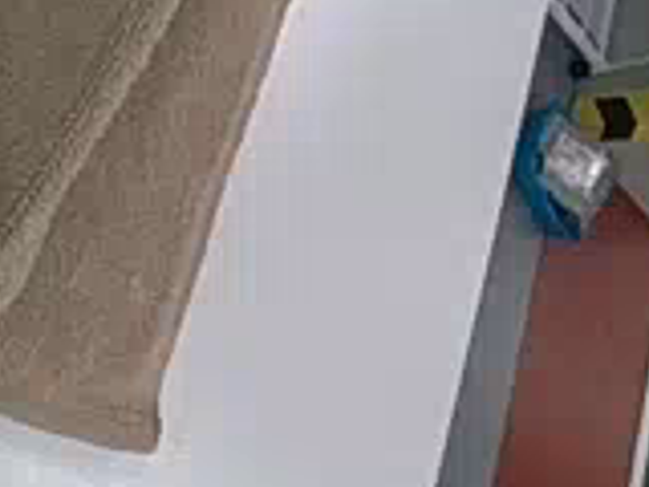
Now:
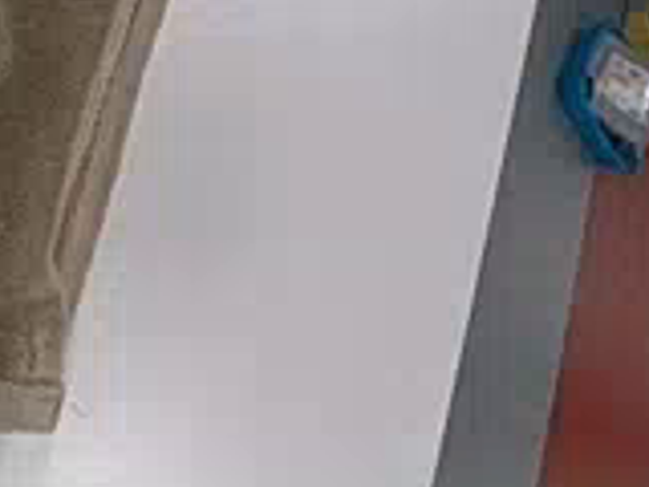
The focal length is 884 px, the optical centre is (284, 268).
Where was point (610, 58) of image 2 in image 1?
[559, 137]
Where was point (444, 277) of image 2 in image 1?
[458, 283]
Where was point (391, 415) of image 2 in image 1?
[417, 387]
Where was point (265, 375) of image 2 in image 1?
[333, 341]
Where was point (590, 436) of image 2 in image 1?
out of view
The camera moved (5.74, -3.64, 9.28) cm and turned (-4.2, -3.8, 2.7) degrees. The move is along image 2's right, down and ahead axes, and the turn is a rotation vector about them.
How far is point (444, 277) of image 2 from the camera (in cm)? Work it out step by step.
Same point in image 1: (458, 283)
Lens distortion: small
Without the rotation = (458, 283) rotated by (4.2, 3.8, -2.7) degrees = (519, 208)
Parallax in x = 519 - 444 = 75 px
Pixels from centre = 519 - 284 = 235 px
Depth = (focal length × move right - pixels from centre × move ahead) / parallax = (884 × 5.74 - 235 × 9.28) / 75 = (5074.16 - 2180.8) / 75 = 2893.36 / 75 = 38.6 cm
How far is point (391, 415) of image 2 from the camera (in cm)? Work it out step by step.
Same point in image 1: (417, 387)
Lens distortion: small
Without the rotation = (417, 387) rotated by (4.2, 3.8, -2.7) degrees = (481, 315)
Parallax in y = 315 - 415 = -100 px
Pixels from centre = 315 - 268 = 47 px
Depth = (focal length × move down - pixels from centre × move ahead) / parallax = (884 × (-3.64) - 47 × 9.28) / (-100) = (-3217.76 - 436.16) / (-100) = -3653.92 / (-100) = 36.5 cm
